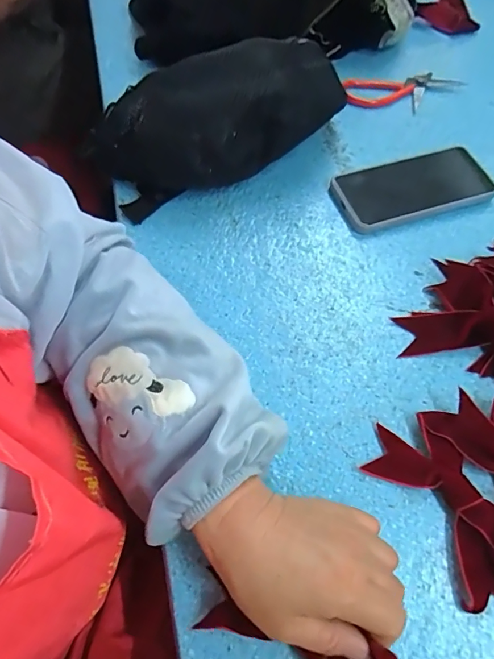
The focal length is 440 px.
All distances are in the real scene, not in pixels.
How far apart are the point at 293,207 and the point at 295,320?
138 millimetres

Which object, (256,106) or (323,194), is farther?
(323,194)

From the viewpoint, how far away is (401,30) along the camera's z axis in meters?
0.600

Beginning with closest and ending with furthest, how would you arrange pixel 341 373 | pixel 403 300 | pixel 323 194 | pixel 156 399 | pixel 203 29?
pixel 156 399 < pixel 341 373 < pixel 403 300 < pixel 323 194 < pixel 203 29

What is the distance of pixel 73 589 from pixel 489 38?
79.1cm

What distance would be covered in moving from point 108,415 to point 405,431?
0.221m

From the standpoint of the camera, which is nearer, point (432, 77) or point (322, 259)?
point (322, 259)

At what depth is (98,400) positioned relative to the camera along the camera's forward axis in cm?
28.6

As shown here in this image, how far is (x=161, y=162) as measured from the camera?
1.427 feet

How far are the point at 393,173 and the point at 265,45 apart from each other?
0.178 metres

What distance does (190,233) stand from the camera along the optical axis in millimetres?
450

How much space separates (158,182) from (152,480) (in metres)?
0.300

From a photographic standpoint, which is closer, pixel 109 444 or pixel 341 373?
pixel 109 444

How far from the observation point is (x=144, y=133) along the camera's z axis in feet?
1.418

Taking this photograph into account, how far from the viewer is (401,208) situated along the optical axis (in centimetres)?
44.9

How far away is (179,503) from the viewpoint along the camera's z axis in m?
0.249

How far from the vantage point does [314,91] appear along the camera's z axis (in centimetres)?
44.7

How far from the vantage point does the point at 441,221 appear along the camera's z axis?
456mm

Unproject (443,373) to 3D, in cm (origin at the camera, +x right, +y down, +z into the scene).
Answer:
(16.6, 4.0, 36.5)

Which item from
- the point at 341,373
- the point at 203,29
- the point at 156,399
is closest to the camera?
the point at 156,399

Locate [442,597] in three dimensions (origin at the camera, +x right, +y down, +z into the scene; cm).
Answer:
(13.1, 18.1, 27.5)

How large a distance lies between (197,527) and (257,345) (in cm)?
16.6

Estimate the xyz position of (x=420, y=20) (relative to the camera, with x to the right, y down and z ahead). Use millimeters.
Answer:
(242, -419, 641)
